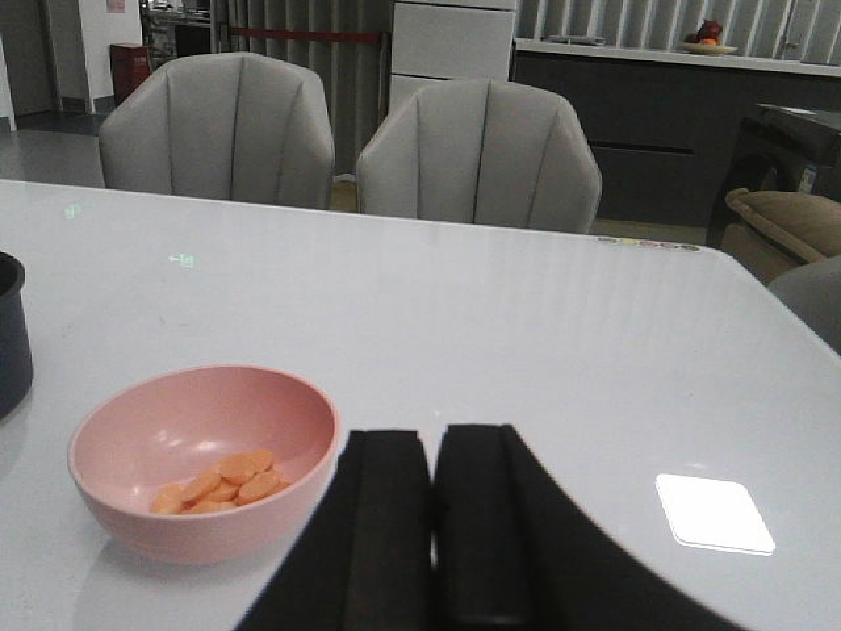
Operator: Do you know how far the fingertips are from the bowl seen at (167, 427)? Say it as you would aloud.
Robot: Thirty centimetres.
